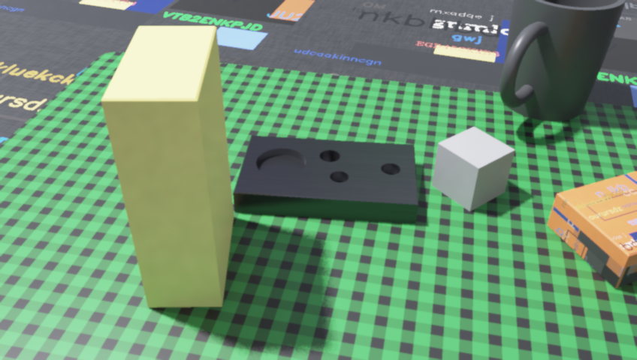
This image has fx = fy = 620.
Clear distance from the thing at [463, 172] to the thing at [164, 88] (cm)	12.7
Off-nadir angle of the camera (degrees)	53
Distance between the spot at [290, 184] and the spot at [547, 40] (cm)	20.5
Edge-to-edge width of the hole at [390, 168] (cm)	1.2
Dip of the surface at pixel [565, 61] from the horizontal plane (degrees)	87
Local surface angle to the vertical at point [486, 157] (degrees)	90
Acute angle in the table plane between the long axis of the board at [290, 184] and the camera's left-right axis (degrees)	5
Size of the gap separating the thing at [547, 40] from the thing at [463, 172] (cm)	4.3
